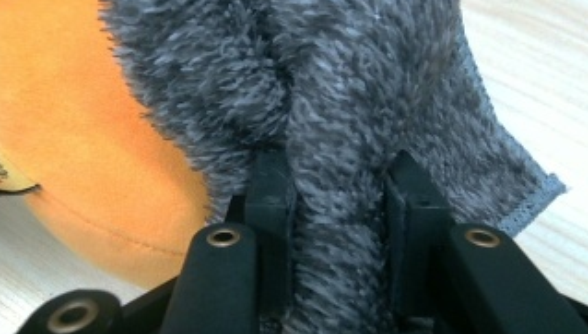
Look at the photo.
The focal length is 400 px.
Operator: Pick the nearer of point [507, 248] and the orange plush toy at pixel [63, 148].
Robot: point [507, 248]
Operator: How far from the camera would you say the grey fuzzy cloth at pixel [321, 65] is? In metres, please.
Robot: approx. 0.079 m
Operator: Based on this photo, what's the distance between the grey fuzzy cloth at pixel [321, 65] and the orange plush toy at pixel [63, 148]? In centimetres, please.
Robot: approx. 7.8 cm
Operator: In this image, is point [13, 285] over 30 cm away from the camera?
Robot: no
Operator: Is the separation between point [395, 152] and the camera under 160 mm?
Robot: yes
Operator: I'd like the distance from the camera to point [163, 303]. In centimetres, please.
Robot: approx. 6.8 cm
